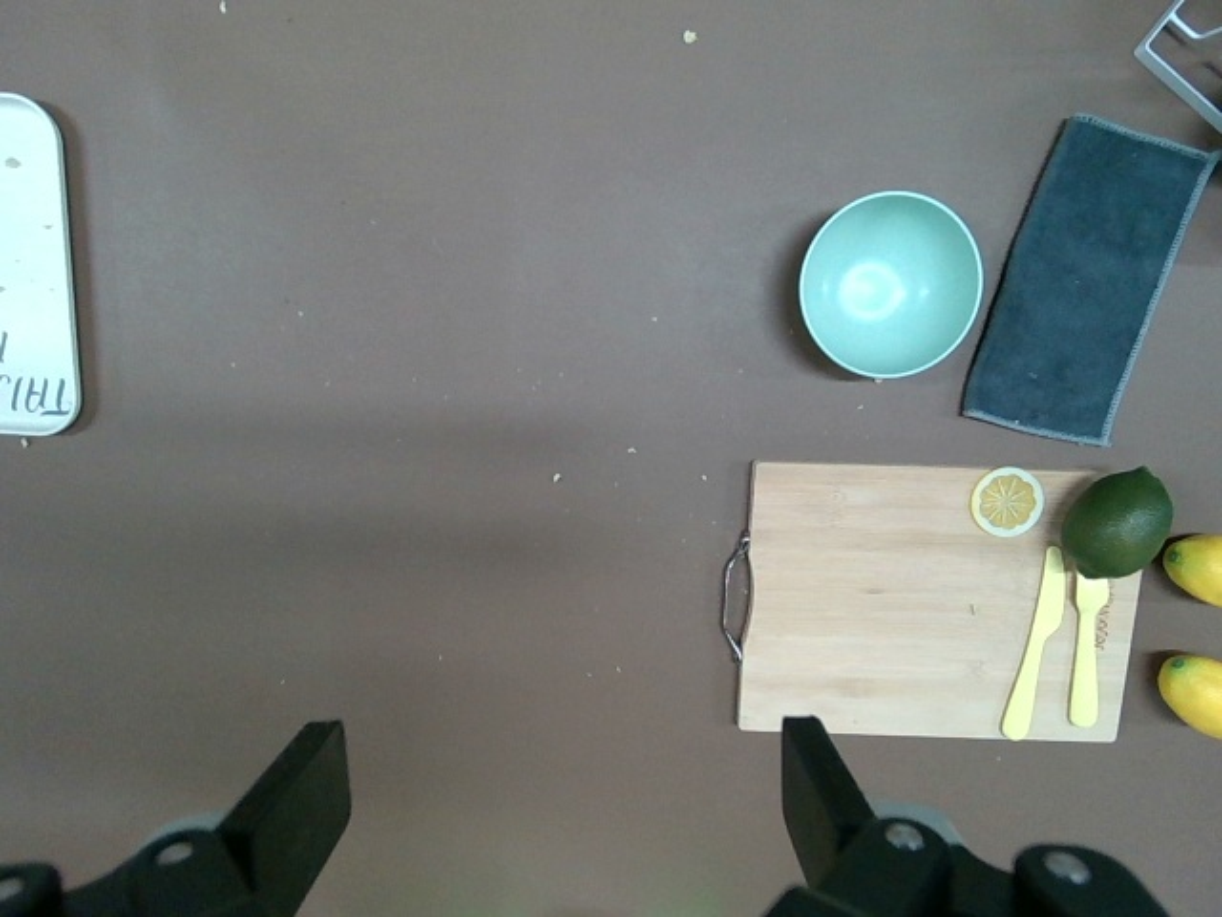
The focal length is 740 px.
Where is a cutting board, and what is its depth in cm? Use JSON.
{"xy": [888, 625], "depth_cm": 62.1}
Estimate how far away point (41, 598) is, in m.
0.644
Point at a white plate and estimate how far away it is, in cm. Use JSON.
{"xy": [41, 373], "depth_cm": 60.7}
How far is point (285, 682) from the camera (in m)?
0.654
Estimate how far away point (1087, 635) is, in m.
0.617
